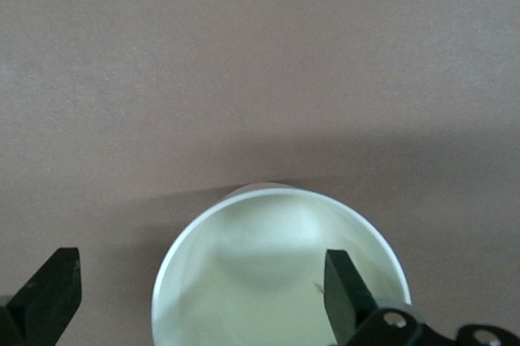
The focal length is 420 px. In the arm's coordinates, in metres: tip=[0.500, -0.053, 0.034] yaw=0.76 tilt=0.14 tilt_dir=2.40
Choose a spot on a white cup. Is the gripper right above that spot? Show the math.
White cup: pixel (238, 301)
Where the gripper would land: (206, 255)
Gap right in the image ~ 0.015 m
Gap up in the image ~ -0.022 m
Image right, in the arm's axes = (cos(yaw), sin(yaw)) = (cos(0.76), sin(0.76)) = (0.725, 0.689)
Image up, in the arm's axes = (-sin(yaw), cos(yaw)) = (-0.689, 0.725)
Move = gap right * image right + gap up * image up = 0.015 * (0.725, 0.689) + (-0.022) * (-0.689, 0.725) = (0.026, -0.006) m
New position = tip + move = (0.500, -0.053) + (0.026, -0.006) = (0.526, -0.059) m
Distance to move = sqrt(0.026**2 + (-0.006)**2) = 0.027 m
Lined up (within 0.02 m)? 0.027 >= 0.02, so no
